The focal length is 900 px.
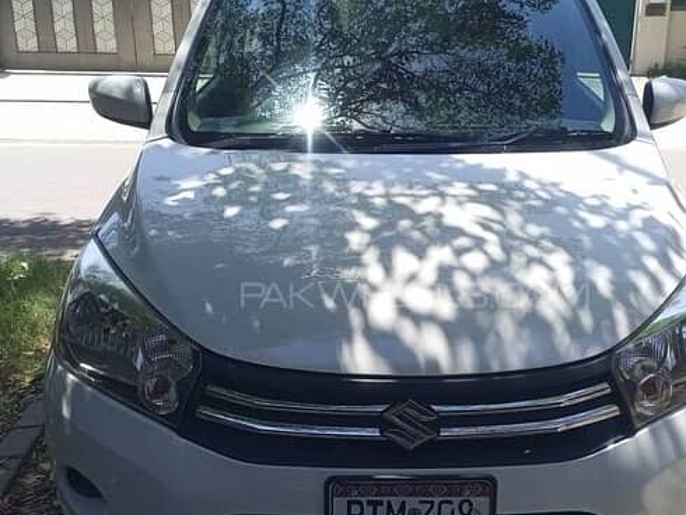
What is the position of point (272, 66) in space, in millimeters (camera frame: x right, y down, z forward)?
(-258, -706, 3385)

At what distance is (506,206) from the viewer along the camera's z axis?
8.57ft

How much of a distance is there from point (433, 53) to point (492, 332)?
5.17 feet

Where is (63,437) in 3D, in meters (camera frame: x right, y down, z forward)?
(-0.70, 0.45, 2.30)

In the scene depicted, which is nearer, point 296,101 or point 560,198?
point 560,198

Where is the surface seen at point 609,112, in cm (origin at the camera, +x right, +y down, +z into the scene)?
(97, -53, 323)

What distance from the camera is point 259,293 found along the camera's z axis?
227 cm

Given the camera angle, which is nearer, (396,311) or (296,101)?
(396,311)

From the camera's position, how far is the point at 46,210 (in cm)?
757

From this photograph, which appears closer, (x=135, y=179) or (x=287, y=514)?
(x=287, y=514)

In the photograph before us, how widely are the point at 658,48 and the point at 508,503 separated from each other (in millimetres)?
17626

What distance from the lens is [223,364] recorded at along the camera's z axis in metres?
2.13

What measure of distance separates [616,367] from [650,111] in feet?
5.90

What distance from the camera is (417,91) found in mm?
3259

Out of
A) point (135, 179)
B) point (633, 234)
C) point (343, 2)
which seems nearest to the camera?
point (633, 234)

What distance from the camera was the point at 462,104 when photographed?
10.5 ft

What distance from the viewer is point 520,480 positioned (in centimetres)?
201

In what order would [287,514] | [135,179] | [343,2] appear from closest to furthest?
[287,514] < [135,179] < [343,2]

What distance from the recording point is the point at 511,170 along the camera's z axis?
286cm

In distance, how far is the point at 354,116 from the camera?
317cm

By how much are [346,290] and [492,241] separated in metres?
0.46

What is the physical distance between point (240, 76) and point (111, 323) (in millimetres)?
1354

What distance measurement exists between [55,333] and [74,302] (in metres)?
0.13
